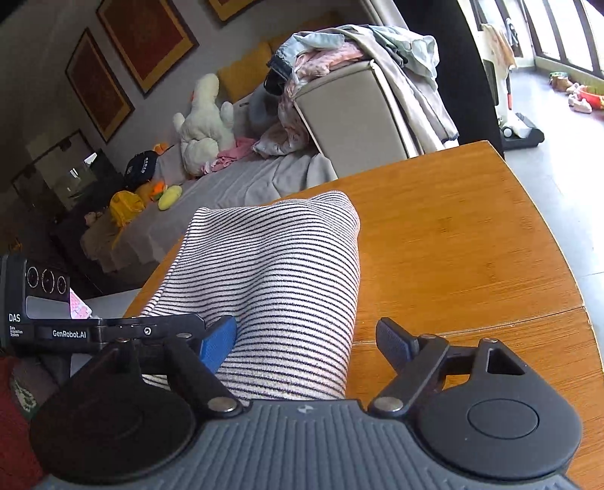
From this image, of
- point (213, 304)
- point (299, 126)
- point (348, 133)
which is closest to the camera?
point (213, 304)

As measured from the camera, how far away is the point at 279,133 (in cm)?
96.6

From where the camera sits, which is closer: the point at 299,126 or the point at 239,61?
the point at 299,126

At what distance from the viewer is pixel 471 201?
0.744 feet

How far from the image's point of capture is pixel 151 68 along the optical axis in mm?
1505

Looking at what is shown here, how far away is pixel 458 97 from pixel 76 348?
4.189 feet

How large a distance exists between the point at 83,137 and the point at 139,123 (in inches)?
43.18

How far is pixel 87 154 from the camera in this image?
2260mm

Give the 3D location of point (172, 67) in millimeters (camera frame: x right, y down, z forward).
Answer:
(-927, -1314, 1477)

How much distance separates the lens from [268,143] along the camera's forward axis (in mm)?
966

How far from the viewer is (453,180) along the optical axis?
26.1 centimetres

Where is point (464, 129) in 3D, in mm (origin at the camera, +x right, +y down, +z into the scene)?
(668, -531, 962)

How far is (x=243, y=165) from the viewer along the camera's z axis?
1139mm

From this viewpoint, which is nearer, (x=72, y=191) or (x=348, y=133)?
(x=348, y=133)

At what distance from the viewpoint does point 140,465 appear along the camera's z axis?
0.034 meters

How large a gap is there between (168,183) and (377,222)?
77.69 inches

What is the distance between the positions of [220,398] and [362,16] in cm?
121.6

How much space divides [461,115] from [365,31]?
57.0 centimetres

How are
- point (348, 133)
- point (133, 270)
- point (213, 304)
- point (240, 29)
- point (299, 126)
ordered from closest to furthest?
point (213, 304), point (348, 133), point (299, 126), point (240, 29), point (133, 270)

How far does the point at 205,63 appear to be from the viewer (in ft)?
4.642

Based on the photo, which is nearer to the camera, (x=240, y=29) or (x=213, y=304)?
(x=213, y=304)

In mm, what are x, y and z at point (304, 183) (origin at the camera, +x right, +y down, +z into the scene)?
(-1, -215, 823)

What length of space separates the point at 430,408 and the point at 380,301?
150mm
